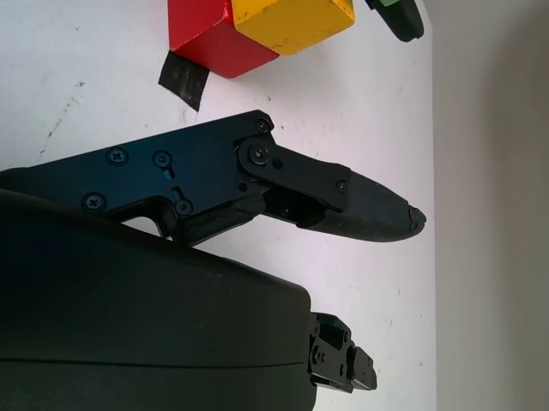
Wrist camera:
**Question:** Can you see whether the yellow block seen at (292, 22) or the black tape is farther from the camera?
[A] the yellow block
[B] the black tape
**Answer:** B

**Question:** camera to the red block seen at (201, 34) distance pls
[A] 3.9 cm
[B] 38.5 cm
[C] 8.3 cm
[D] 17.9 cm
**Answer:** D

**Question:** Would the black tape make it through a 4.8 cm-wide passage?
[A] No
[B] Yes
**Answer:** B

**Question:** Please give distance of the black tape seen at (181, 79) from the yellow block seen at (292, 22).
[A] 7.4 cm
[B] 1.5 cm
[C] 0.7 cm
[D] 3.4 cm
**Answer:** A

